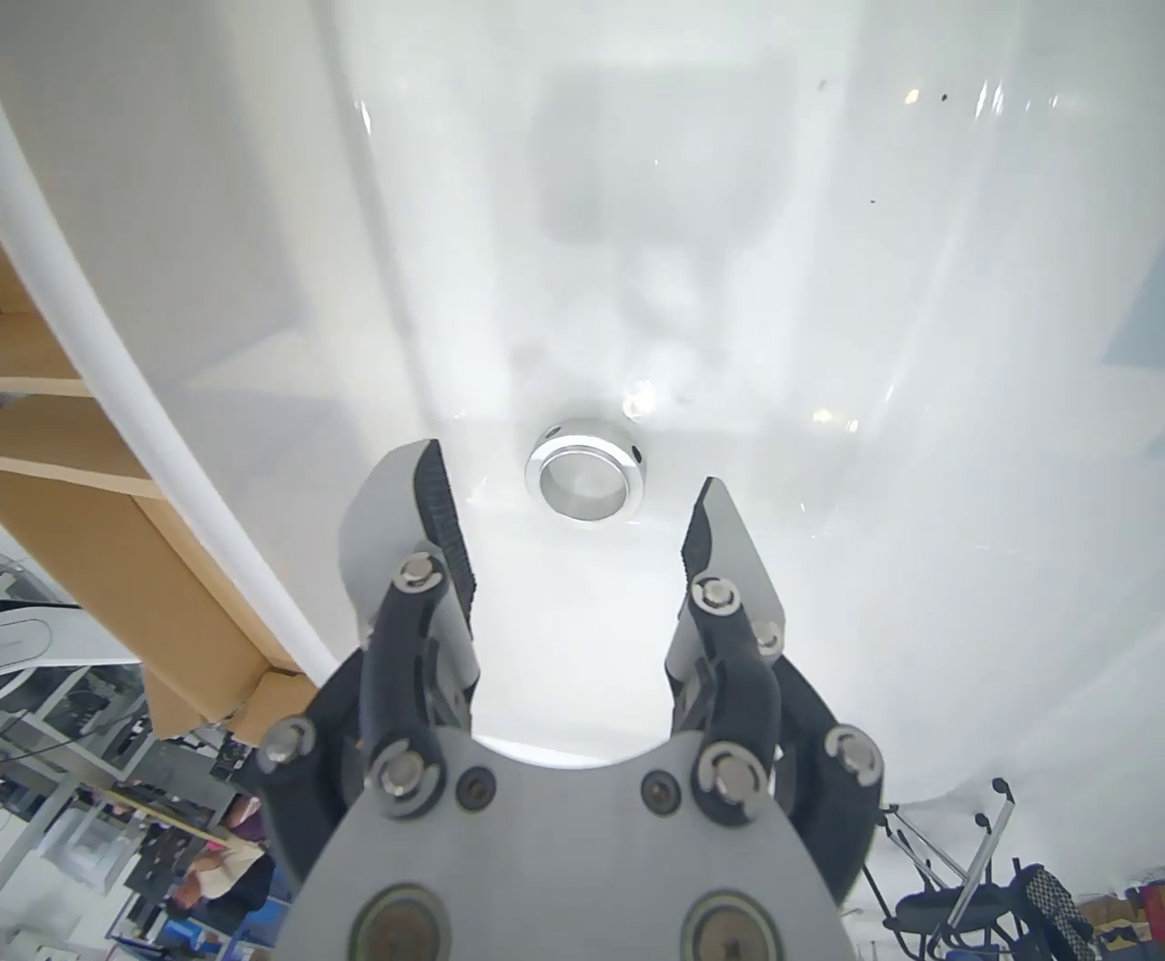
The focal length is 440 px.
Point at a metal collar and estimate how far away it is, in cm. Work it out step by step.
Pixel: (586, 468)
Opposite edges: (526, 462), (645, 479)
Size in pixels = √((645 − 526)² + (479 − 462)²) = 120 px
Real size ≈ 4.8 cm
Distance from the camera = focal length × real size / size in pixels = 440 × 4.8 / 120 = 17.6 cm
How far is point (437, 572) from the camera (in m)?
0.085
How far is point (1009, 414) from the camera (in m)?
0.139
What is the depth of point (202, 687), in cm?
36.3
